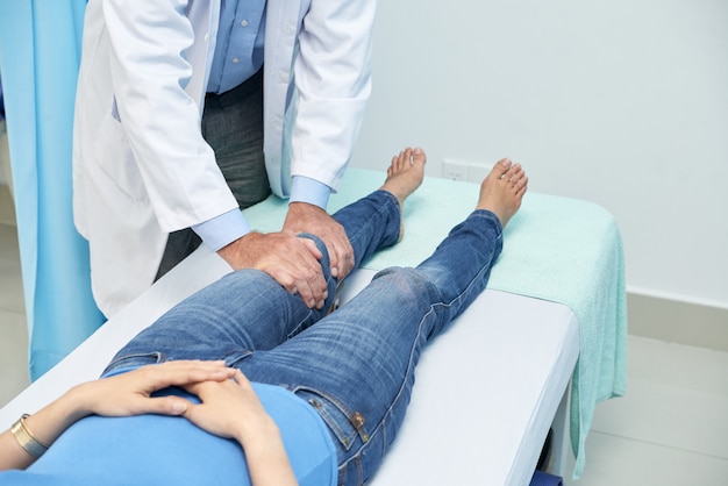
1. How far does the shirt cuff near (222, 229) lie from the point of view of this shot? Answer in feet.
9.1
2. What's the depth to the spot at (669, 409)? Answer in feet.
11.3
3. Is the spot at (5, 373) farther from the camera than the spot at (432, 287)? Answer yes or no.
Yes
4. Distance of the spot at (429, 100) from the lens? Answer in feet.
12.5
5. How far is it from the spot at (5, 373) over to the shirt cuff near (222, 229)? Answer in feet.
3.8
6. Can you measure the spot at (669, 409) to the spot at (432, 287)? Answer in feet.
3.5
